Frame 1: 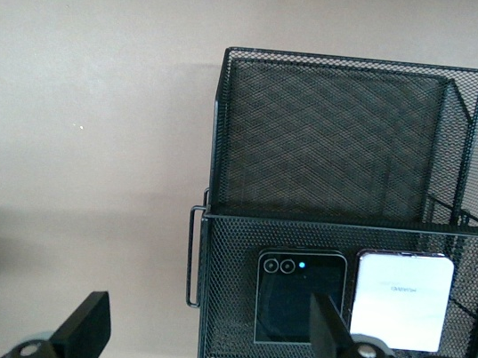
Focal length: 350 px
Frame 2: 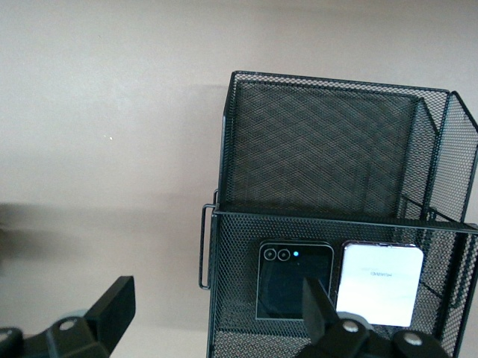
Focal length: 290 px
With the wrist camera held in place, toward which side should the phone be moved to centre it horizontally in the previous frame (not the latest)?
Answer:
left
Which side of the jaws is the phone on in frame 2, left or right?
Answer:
right
